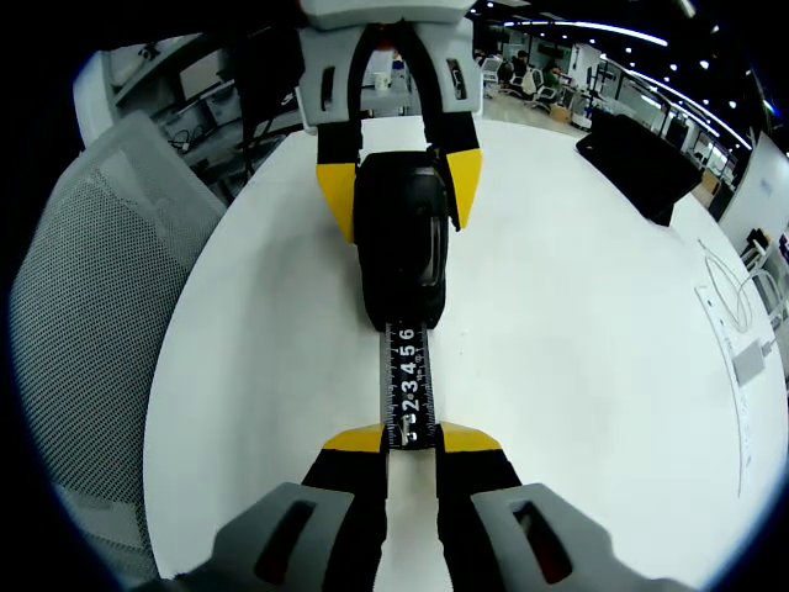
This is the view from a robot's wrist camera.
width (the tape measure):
2.3 centimeters
